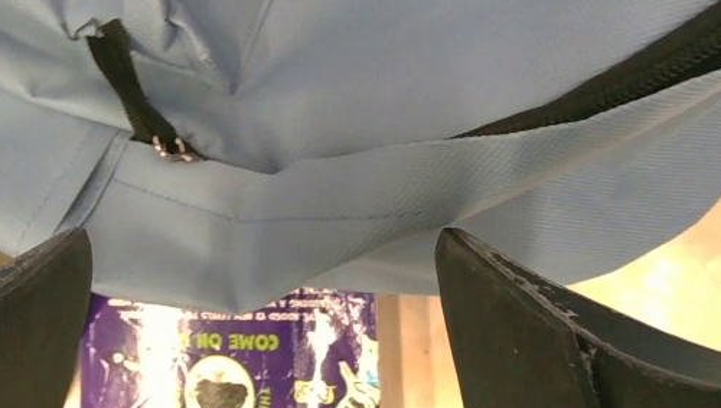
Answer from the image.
Question: the depth at the spot at pixel (720,206), in centimetres? Round it. Tell me briefly.
Answer: About 24 centimeters from the camera.

Question: Give me the range from the camera to the spot at pixel (16,379). (Unit: centimetres) Round it. Tell me briefly.
Answer: 10 centimeters from the camera.

Question: Estimate depth: the spot at pixel (496,229). (Unit: centimetres) Round it. Tell me briefly.
Answer: Around 18 centimeters.

Question: If you stretched a string from the spot at pixel (496,229) straight to the spot at pixel (43,375), how long would it be, in centimetres? Round it. Tell me briefly.
Answer: I get 12 centimeters.

Question: Can you tell how far the spot at pixel (43,375) is from the camera, in centimetres? Round it. Tell me briefly.
Answer: About 11 centimeters.

